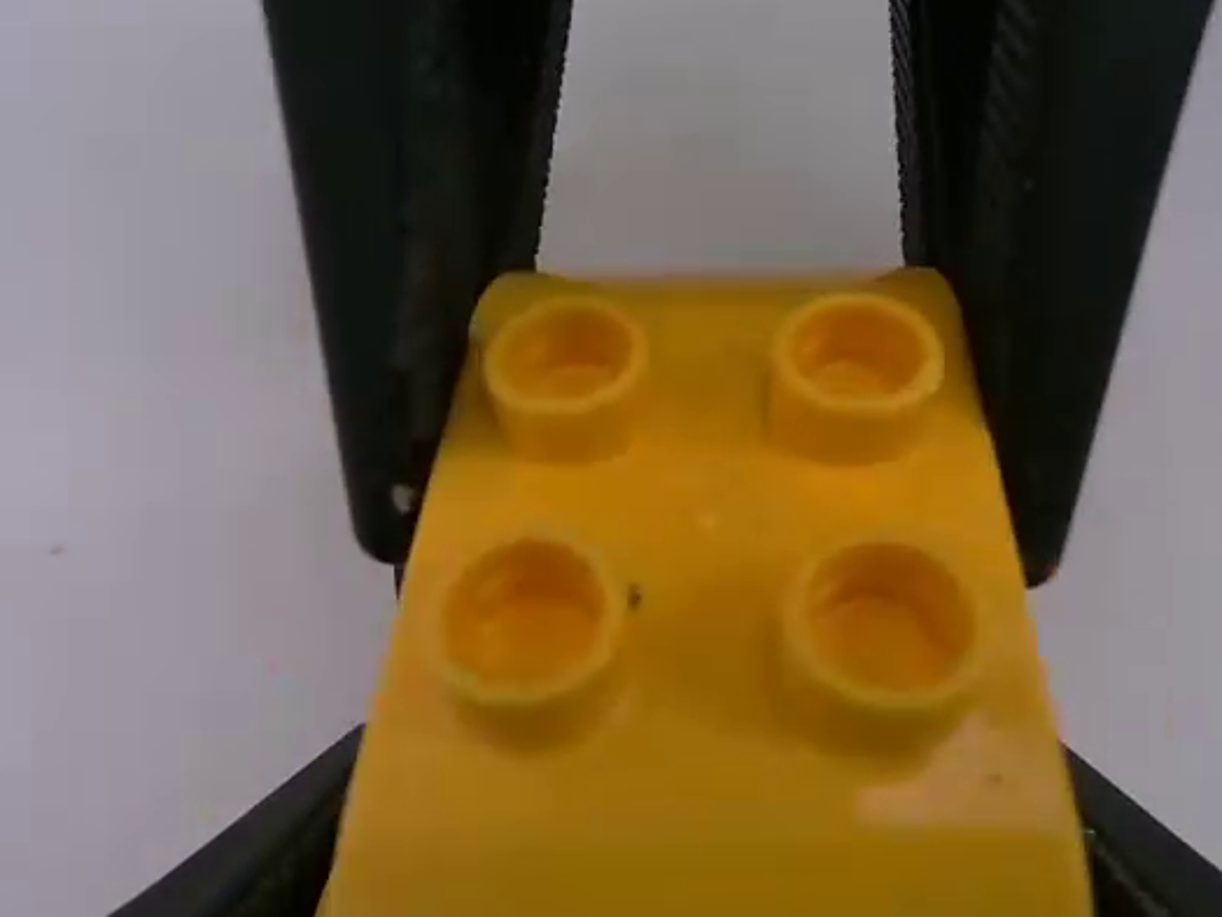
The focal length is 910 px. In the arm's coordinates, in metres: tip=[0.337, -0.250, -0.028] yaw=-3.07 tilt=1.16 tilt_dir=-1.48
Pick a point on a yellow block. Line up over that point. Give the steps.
Yellow block: at (714, 722)
Spot straight below the gripper: (689, 771)
Offset right in the picture ≈ 0.004 m
Offset up in the picture ≈ -0.013 m (measured parallel to the ground, though from here the point appears above the landing spot)
Picture right, in the arm's axes = (cos(yaw), sin(yaw)) = (cos(-3.07), sin(-3.07)) = (-0.997, -0.072)
Picture up, in the arm's axes = (-sin(yaw), cos(yaw)) = (0.072, -0.997)
Move = offset right × picture right + offset up × picture up = 0.004 × (-0.997, -0.072) + (-0.013) × (0.072, -0.997) = (-0.005, 0.013) m
New position = tip + move = (0.337, -0.250) + (-0.005, 0.013) = (0.332, -0.237) m
Distance to move = √((-0.005)² + 0.013²) = 0.014 m
Lined up to begin with (within 0.02 m)? 0.014 < 0.02, so yes
